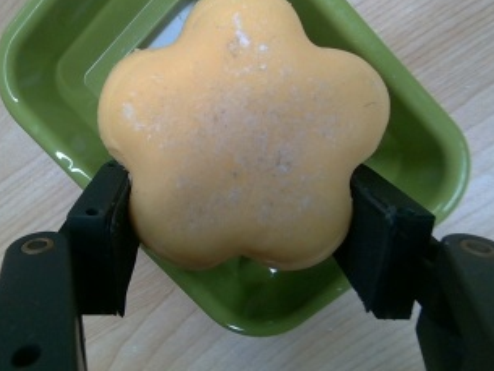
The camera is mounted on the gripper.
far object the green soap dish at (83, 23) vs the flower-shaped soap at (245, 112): the green soap dish
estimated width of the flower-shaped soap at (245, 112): 0.06 meters
